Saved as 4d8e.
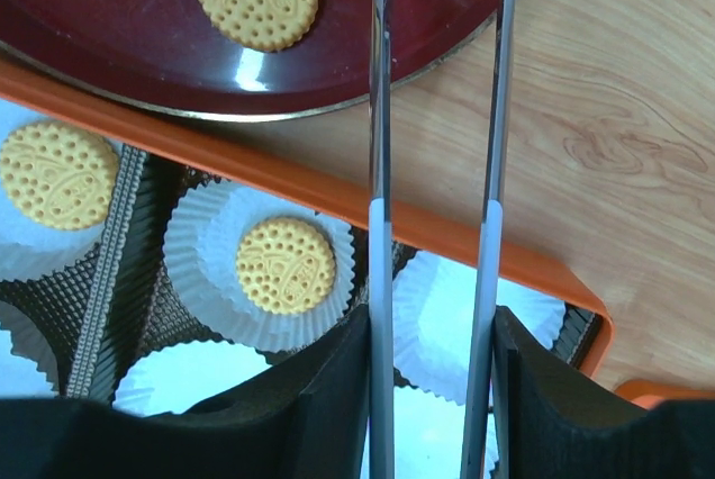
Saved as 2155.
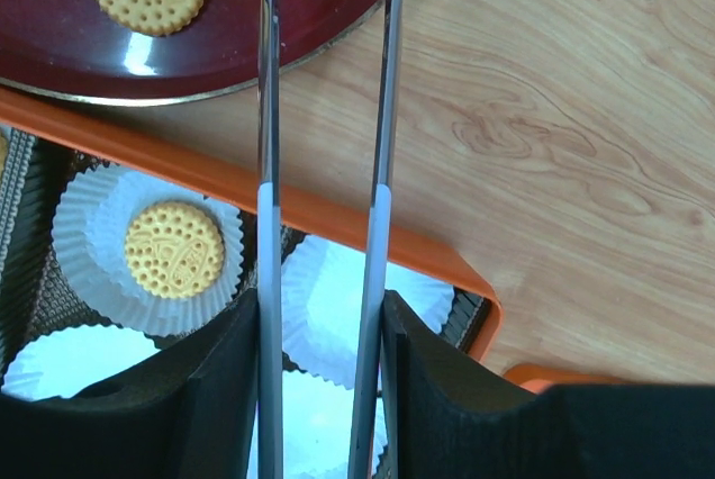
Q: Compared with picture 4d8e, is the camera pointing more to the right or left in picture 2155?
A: right
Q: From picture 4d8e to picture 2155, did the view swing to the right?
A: yes
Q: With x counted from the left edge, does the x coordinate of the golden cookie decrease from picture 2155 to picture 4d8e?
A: no
